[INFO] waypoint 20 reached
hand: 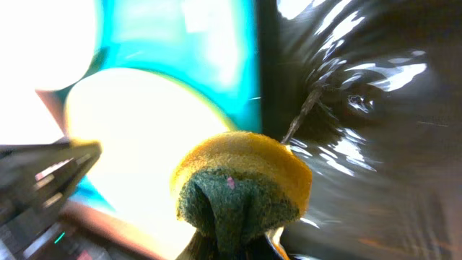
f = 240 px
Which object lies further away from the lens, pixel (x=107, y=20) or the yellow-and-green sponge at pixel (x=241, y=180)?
Pixel (x=107, y=20)

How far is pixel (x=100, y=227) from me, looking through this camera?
36.7 centimetres

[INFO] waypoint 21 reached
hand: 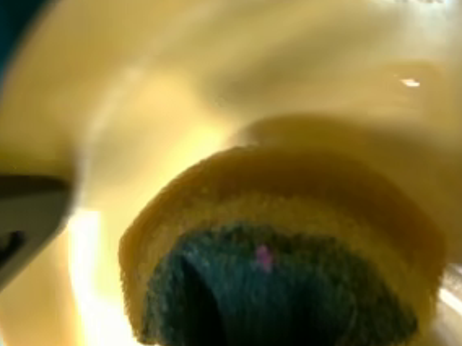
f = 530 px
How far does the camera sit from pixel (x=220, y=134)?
11.3 centimetres

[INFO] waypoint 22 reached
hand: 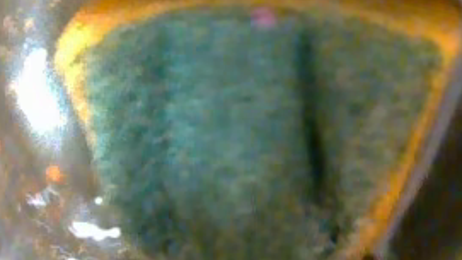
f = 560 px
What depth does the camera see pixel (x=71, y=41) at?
9.1 centimetres

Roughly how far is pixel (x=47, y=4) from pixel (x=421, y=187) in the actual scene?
7.2 centimetres

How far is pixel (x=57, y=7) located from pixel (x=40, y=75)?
1.3 centimetres

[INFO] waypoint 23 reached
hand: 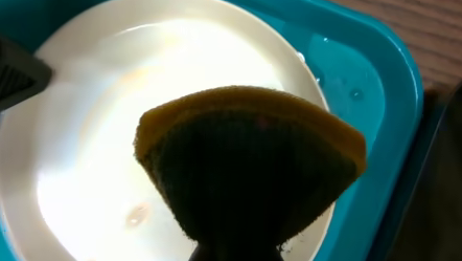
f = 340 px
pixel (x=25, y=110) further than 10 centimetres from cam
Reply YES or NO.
YES

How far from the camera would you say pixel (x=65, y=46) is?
19.6 centimetres

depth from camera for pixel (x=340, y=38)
19.6 centimetres

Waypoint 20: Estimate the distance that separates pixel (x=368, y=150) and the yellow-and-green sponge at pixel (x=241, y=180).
9.1 centimetres

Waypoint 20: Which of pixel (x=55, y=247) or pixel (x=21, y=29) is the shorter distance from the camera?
Pixel (x=21, y=29)

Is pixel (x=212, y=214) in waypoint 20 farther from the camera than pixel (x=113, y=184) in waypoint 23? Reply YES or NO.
NO

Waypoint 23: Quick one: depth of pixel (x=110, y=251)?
20.7 centimetres

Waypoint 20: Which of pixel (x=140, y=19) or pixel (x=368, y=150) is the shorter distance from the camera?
Pixel (x=368, y=150)

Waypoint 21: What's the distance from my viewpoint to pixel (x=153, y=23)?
10.3 centimetres

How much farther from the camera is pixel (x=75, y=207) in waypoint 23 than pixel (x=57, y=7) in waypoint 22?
11.4 centimetres

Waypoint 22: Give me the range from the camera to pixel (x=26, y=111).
10.1 centimetres

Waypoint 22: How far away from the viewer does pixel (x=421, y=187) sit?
9.8 centimetres

